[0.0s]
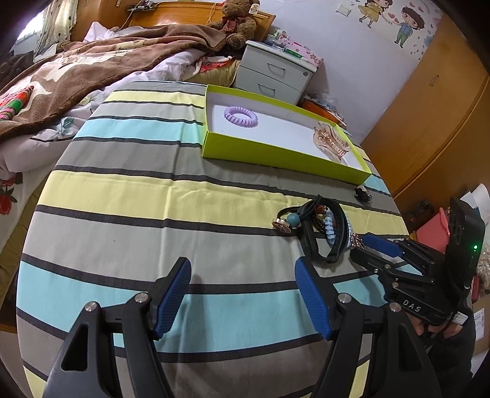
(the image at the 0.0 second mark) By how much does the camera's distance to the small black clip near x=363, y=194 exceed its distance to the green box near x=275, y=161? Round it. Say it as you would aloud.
Four centimetres.
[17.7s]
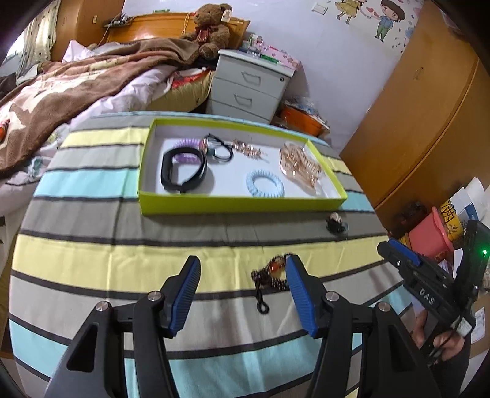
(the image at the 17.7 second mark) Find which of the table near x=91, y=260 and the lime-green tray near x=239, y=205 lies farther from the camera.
The lime-green tray.
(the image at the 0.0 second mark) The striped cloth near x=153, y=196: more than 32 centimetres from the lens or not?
No.
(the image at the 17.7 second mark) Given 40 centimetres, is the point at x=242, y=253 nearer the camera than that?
Yes.
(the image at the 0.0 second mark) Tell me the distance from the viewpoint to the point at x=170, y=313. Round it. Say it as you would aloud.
Eight centimetres.
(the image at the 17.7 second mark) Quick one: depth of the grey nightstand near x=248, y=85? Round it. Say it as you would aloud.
Eighty-two centimetres.
